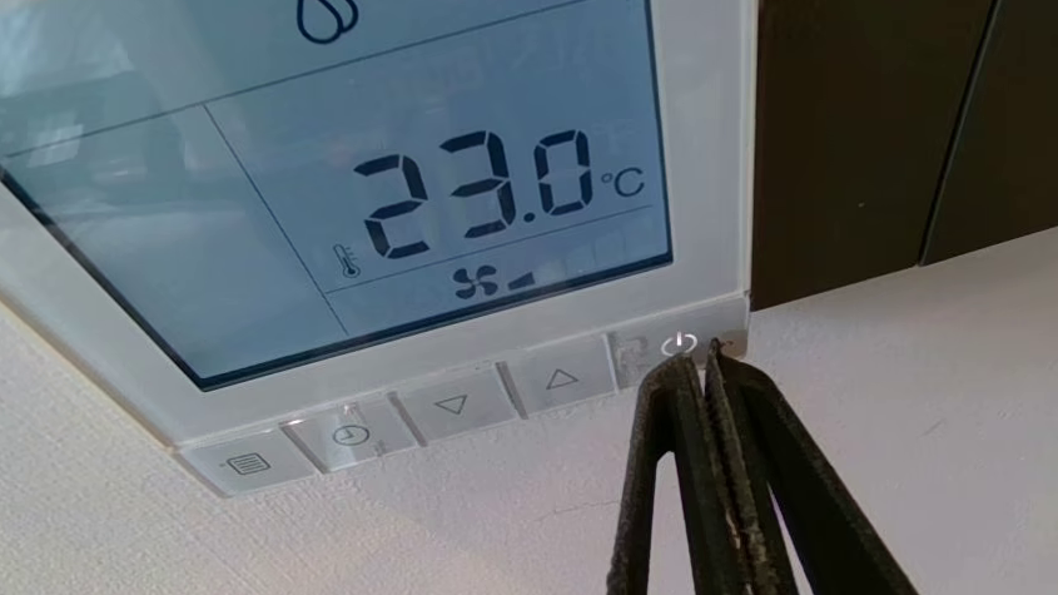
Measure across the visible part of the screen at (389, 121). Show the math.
True size ≈ 6.1 cm
Edge pixels: (38, 217), (651, 51)
Apparent size = √((651 − 38)² + (217 − 51)²) = 635 px
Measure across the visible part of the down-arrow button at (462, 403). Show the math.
True size ≈ 1.4 cm
Edge pixels: (411, 420), (507, 389)
Apparent size = √((507 − 411)² + (420 − 389)²) = 101 px
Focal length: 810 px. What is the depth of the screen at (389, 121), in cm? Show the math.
Distance = focal length × true size / apparent size = 810 × 6.1 / 635 = 7.8 cm
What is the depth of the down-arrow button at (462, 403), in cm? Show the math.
Distance = focal length × true size / apparent size = 810 × 1.4 / 101 = 11.2 cm
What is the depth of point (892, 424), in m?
0.196
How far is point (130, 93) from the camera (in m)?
0.069
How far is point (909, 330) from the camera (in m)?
0.167
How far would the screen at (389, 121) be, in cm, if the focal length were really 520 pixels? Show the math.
Distance = focal length × true size / apparent size = 520 × 6.1 / 635 = 5.0 cm
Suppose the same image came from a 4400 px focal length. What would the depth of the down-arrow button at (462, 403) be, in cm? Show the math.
Distance = focal length × true size / apparent size = 4400 × 1.4 / 101 = 61.0 cm
